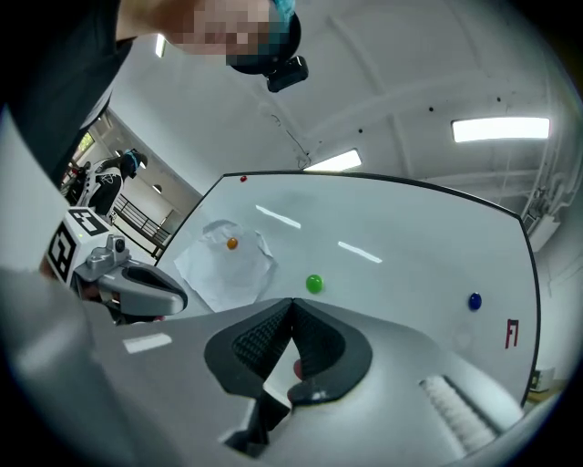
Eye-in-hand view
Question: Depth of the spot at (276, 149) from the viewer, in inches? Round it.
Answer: 88in

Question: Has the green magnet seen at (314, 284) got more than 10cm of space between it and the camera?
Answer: yes

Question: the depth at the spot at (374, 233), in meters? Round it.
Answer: 0.24m

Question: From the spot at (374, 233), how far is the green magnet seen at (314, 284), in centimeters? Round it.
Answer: 15cm

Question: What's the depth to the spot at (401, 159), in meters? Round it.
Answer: 1.71m

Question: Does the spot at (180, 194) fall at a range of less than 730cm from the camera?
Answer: yes

